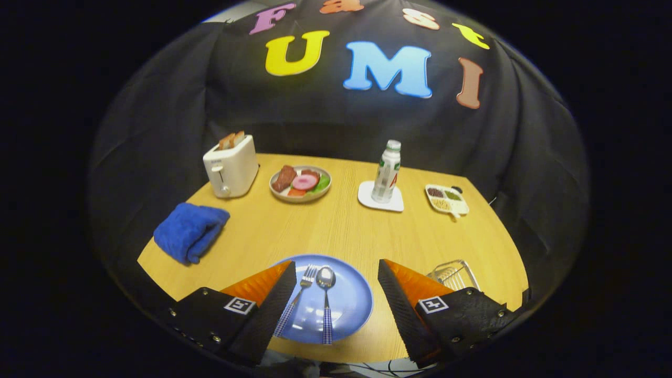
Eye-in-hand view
<question>distance between the blue plate at (354,304) and the spot at (402,196)? Tell me briefly.</question>
<answer>approx 0.400 m</answer>
<question>Please tell me the depth of the spot at (365,232) as seen from the camera. Tell me briefly.</question>
<answer>Around 0.389 m.</answer>
<question>What distance separates the blue plate at (354,304) from the camera? Tell me briefly.</question>
<answer>0.228 m, roughly.</answer>
<question>Depth reading at the spot at (276,209)? Tell me briefly.</question>
<answer>Around 0.453 m.</answer>
<question>Estimate, in the real 3D scene, the distance from the spot at (440,300) to the spot at (365,232). Answer in a sentence.</question>
<answer>My estimate is 0.329 m.</answer>
<question>please estimate depth for the spot at (359,110)
Answer in a sentence.</question>
<answer>The spot at (359,110) sits about 0.596 m away.</answer>
